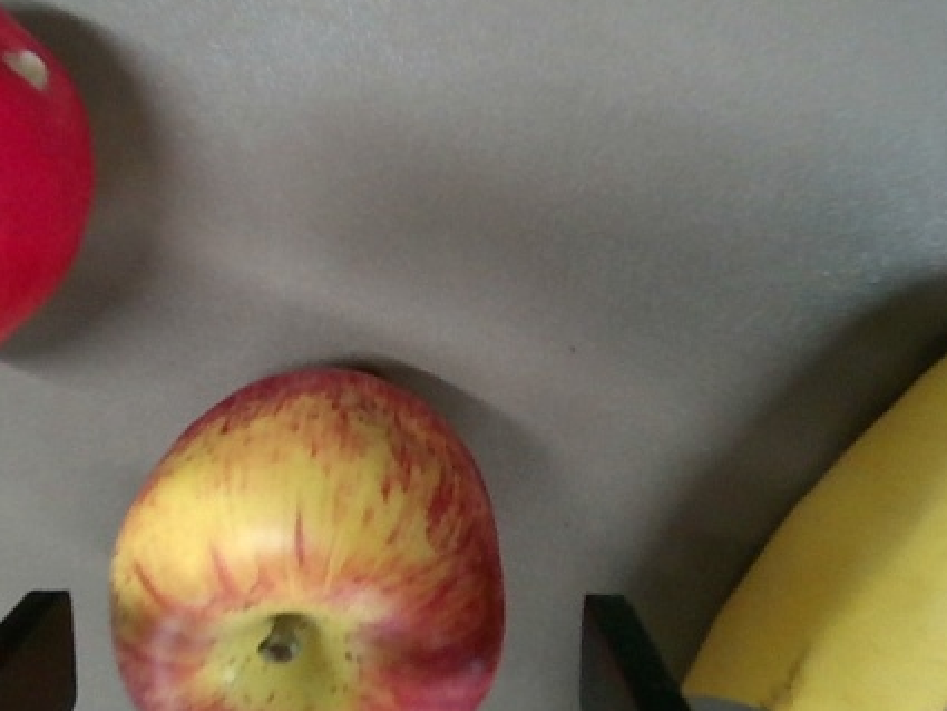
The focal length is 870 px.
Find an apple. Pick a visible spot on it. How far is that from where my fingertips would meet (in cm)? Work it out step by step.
Where the fingertips would meet: at (327, 641), depth ≈ 16.4 cm
Apple: at (308, 571), depth ≈ 13.6 cm
Ahead = object depth − fingertip depth = 13.6 − 16.4 = -2.8 cm
Right of the fingertips ≈ -0.1 cm
Down from the fingertips ≈ -2.2 cm
Straight-line distance = √(ahead² + right² + down²) = √((-2.8)² + (-0.1)² + (-2.2)²) = 3.6 cm
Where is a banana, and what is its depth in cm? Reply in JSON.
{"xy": [941, 533], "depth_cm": 15.3}
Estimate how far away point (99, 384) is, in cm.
20.3
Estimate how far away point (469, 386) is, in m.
0.193
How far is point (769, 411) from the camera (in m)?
0.187
